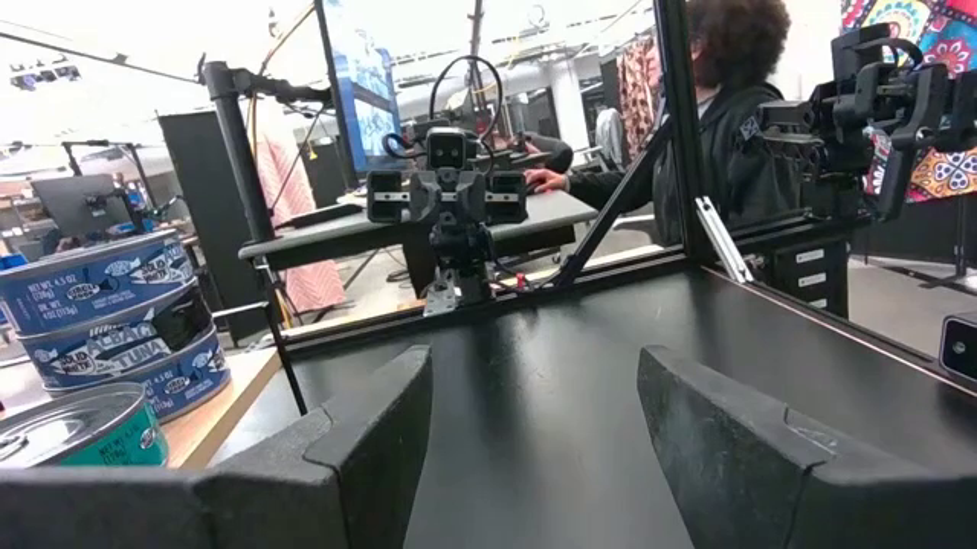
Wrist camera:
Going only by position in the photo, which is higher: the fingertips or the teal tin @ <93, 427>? The fingertips
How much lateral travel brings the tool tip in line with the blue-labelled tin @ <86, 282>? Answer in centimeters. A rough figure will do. 21 cm left
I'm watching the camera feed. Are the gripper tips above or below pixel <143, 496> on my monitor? Above
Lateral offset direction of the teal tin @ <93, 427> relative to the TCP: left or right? Left
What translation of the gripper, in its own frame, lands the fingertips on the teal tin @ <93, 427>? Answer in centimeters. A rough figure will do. 18 cm left, then 7 cm down, then 7 cm forward
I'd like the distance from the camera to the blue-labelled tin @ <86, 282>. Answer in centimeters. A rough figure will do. Roughly 24 cm
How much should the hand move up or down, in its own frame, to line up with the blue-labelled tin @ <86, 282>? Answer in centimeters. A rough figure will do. 3 cm down
